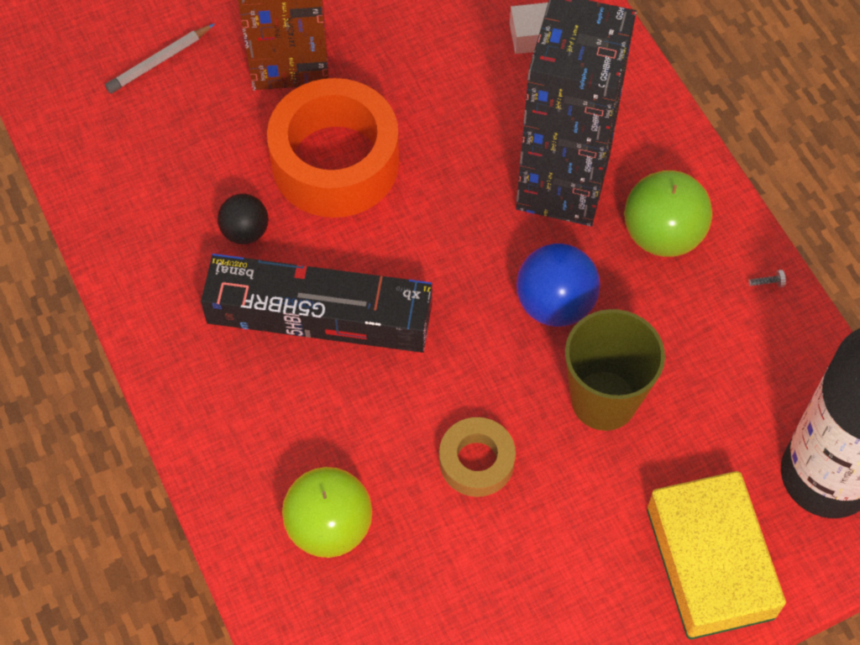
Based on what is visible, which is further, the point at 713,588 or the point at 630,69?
the point at 630,69

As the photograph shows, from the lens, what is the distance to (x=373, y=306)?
4.202ft

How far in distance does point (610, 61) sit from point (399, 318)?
26.3cm

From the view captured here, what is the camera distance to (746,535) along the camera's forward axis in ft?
3.92

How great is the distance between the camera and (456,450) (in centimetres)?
124.8

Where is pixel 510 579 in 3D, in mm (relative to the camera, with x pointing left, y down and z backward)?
(-61, 196, -1220)

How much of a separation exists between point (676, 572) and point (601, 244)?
305mm

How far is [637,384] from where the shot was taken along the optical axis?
4.175 ft

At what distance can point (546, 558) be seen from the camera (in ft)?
4.03

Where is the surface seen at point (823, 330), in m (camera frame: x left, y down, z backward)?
(-0.325, 0.007, -1.317)

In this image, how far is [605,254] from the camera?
1350mm

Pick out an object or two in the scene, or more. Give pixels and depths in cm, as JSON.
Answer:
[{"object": "bolt", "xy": [770, 280], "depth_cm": 132.8}]

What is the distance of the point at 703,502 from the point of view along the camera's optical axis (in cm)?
120.6

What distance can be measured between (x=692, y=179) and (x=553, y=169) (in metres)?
0.12

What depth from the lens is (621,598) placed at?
1.21 m

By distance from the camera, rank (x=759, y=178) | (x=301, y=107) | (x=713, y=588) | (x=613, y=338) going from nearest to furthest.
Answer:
(x=713, y=588), (x=613, y=338), (x=301, y=107), (x=759, y=178)

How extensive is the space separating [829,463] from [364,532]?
1.139ft
